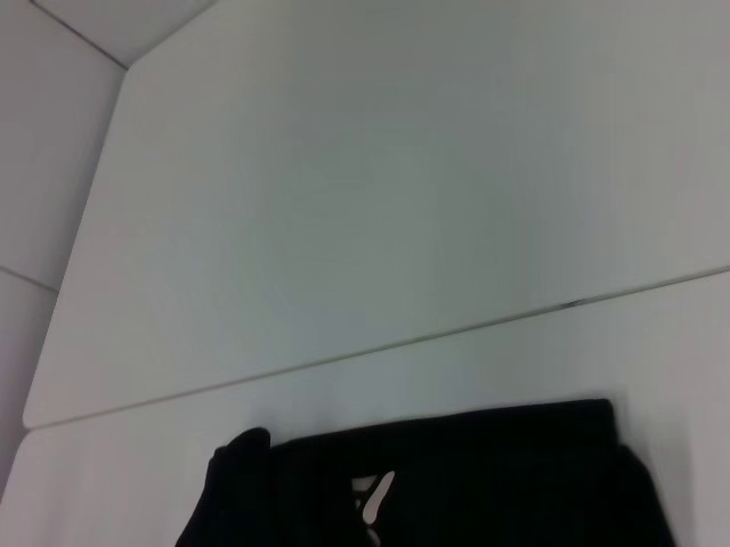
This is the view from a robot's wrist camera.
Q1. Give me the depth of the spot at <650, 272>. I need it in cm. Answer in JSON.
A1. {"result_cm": 40.3}

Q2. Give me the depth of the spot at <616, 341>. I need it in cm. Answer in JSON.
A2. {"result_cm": 39.8}

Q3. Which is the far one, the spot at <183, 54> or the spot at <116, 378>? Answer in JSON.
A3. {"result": "spot at <183, 54>"}

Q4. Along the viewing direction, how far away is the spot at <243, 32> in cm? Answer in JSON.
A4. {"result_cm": 90.1}

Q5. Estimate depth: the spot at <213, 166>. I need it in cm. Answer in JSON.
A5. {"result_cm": 80.1}

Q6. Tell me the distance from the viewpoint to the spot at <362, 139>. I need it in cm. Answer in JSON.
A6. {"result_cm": 63.8}

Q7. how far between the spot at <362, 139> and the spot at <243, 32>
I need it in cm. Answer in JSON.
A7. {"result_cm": 36.1}

